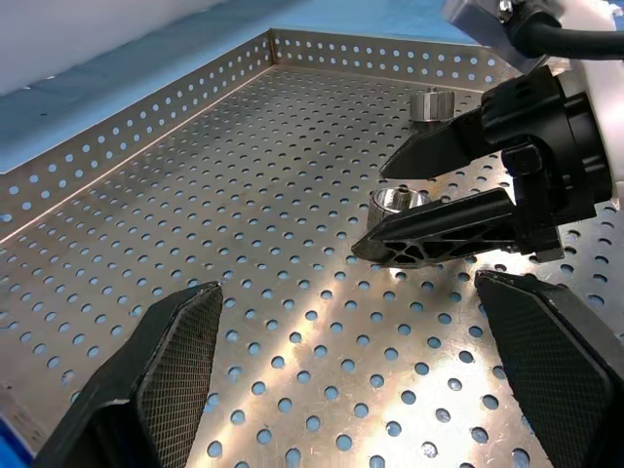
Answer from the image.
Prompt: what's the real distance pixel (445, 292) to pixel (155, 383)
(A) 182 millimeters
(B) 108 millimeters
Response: (A)

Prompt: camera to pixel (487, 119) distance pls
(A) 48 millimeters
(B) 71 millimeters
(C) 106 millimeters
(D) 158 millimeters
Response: (D)

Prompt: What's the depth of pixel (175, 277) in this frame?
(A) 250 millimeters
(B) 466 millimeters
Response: (A)

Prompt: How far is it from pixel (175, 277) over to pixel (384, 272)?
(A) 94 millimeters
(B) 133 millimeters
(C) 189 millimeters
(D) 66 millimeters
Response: (B)

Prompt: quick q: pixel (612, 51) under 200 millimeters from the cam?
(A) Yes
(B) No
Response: (A)

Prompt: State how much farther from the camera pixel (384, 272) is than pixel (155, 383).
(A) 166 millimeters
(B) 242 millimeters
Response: (A)

